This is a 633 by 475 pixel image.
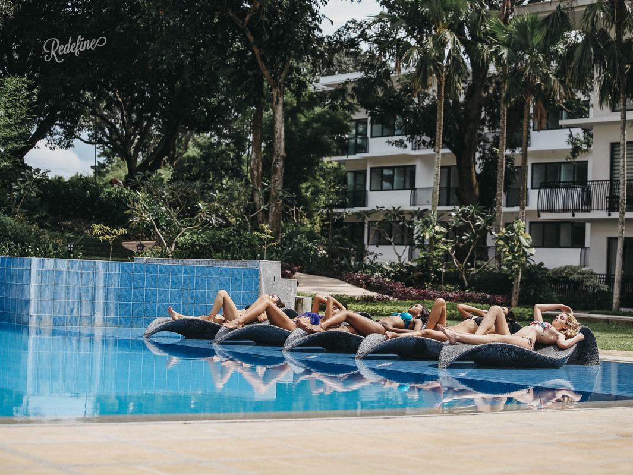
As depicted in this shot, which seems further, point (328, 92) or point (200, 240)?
point (328, 92)

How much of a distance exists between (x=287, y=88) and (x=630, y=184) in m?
15.5

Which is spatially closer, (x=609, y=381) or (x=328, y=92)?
(x=609, y=381)

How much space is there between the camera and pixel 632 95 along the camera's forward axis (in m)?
26.4

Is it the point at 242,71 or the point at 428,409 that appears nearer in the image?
the point at 428,409

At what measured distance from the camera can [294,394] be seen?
7.43 m

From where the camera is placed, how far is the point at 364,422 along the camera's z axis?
5563mm

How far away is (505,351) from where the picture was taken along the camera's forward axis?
1017cm

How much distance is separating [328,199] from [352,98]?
821cm

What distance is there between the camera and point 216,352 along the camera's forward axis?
11465 millimetres

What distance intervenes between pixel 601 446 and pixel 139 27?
1379 inches

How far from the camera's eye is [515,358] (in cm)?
1028

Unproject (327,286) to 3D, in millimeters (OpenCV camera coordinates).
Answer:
(383, 1671, 27388)

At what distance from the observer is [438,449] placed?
460cm

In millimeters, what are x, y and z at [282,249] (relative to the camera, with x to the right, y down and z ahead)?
(-1266, 444, 30253)

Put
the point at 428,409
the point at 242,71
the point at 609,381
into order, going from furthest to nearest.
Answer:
the point at 242,71 > the point at 609,381 > the point at 428,409

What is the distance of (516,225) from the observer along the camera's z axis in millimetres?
27617

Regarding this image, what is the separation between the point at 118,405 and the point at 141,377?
78.7 inches

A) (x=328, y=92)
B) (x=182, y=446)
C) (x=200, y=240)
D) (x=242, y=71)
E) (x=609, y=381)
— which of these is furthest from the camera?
(x=328, y=92)

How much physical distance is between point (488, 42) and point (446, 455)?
29.3 meters

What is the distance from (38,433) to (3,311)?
12768mm

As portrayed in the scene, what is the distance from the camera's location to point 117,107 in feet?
146

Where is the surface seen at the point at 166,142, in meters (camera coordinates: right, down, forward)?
(-7.91, -5.01, 42.67)
